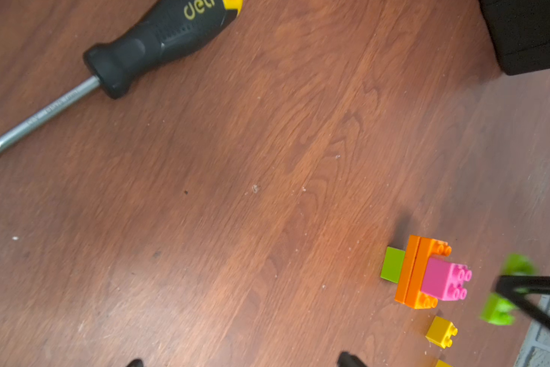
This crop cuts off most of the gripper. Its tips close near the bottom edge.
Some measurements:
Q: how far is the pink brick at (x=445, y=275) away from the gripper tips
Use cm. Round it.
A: 23 cm
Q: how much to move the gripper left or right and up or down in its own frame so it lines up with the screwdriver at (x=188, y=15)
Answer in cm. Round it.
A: left by 3 cm and up by 12 cm
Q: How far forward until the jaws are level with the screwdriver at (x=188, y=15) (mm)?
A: 90 mm
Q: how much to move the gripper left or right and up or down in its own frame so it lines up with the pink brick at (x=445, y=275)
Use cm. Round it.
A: right by 18 cm and down by 6 cm
